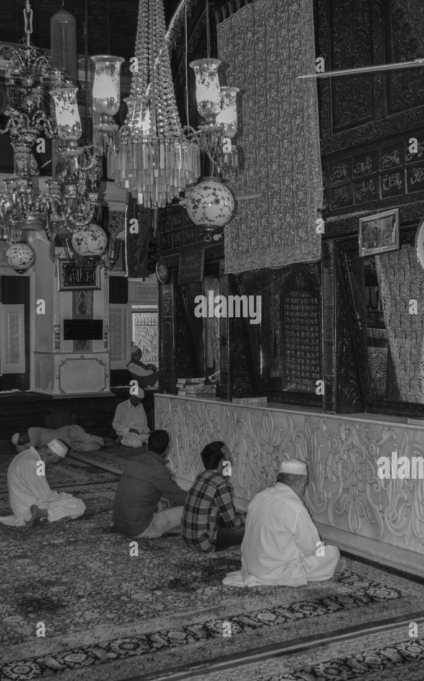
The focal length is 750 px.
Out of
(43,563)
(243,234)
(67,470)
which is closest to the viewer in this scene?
(43,563)

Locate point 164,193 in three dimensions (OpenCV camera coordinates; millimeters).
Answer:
(-241, -743, 3773)

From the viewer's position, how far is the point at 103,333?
10.7 meters

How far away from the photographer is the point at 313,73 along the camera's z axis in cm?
506

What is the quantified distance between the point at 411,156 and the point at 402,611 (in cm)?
252

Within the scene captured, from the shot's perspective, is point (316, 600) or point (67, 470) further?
point (67, 470)

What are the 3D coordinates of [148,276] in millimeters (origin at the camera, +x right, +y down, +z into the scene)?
(-662, -663, 7762)

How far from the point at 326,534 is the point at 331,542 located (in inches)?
2.5

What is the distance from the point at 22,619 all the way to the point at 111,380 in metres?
8.42

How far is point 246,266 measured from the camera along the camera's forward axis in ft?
19.2

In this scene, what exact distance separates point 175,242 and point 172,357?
44.0 inches

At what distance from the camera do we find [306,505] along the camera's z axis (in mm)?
5119

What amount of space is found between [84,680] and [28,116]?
391 cm

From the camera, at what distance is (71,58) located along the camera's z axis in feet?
16.6

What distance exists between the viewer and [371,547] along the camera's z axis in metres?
4.53

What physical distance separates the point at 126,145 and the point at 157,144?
0.51ft

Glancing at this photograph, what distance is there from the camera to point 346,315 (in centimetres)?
510

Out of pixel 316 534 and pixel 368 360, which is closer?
pixel 316 534

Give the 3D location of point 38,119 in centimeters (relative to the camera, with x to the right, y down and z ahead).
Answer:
(-126, -160, 544)

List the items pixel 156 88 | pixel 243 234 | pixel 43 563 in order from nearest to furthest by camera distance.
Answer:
1. pixel 156 88
2. pixel 43 563
3. pixel 243 234

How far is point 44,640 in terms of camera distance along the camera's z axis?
3.36 m

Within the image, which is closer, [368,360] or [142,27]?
[142,27]

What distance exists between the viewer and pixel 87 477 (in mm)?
7618
